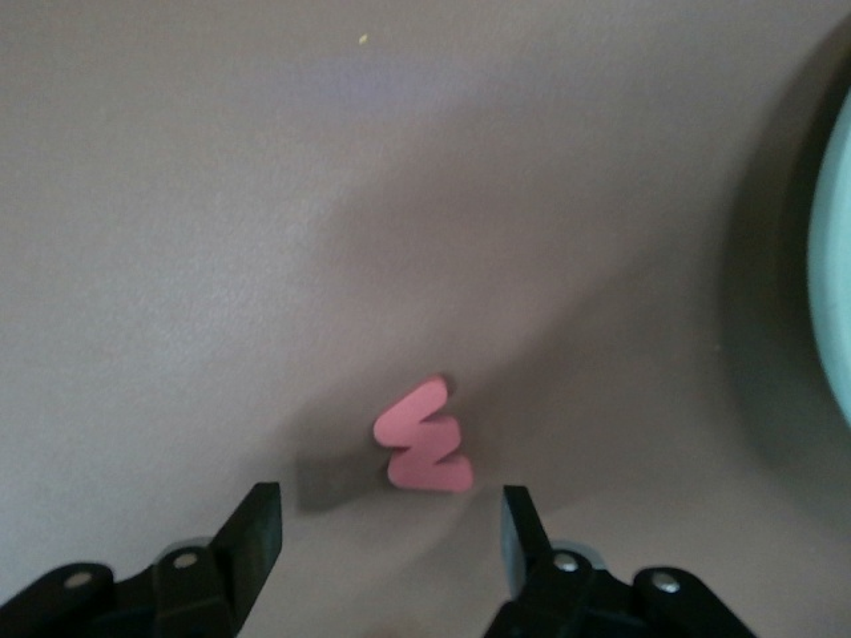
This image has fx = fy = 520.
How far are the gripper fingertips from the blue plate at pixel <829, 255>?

13.7 centimeters

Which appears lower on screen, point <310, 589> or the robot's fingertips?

point <310, 589>

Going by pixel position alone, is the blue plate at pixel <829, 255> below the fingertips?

no

